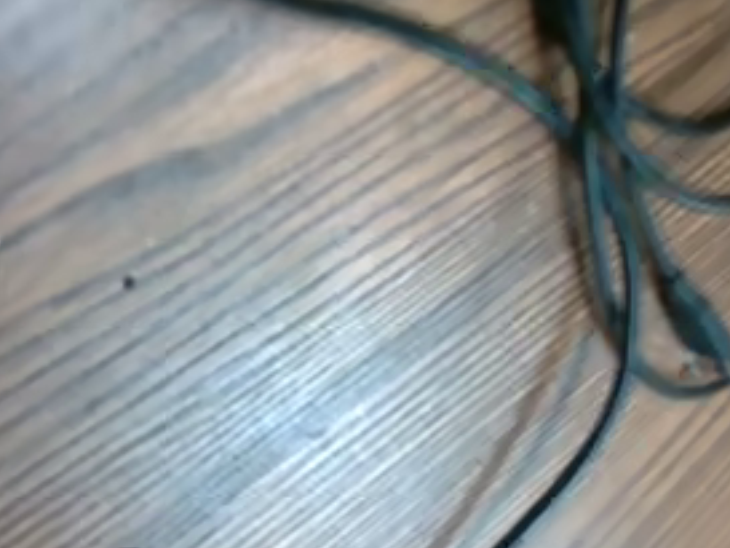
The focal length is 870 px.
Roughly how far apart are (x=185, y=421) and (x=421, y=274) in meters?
0.060

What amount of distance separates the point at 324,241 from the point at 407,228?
20 mm

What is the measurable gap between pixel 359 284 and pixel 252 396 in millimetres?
34

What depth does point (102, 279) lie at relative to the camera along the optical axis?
0.171 metres

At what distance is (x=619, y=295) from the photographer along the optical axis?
23.5 cm

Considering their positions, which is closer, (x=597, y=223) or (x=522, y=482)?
(x=597, y=223)

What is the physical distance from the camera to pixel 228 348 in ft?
0.615

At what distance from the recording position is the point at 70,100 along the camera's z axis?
0.158 m

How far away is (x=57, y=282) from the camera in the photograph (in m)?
0.168

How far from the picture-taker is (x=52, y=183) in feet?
0.530

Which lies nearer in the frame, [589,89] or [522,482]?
[589,89]

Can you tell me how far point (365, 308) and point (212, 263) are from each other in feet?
0.122

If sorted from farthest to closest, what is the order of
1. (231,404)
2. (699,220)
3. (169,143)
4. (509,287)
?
(699,220)
(509,287)
(231,404)
(169,143)

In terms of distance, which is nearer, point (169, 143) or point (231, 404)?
point (169, 143)

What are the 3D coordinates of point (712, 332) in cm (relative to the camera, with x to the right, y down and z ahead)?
(10.3, 1.7, 24.4)

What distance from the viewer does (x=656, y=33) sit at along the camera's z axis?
0.683 ft

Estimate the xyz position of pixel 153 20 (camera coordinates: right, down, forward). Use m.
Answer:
(-0.036, -0.044, 0.159)

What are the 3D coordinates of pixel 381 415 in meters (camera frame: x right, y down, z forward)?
(0.004, 0.034, 0.212)

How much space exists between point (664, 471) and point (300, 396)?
0.139 m

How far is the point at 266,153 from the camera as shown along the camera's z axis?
176mm

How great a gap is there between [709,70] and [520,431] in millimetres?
110

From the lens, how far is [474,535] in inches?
9.55

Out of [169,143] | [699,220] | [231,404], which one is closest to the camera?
[169,143]
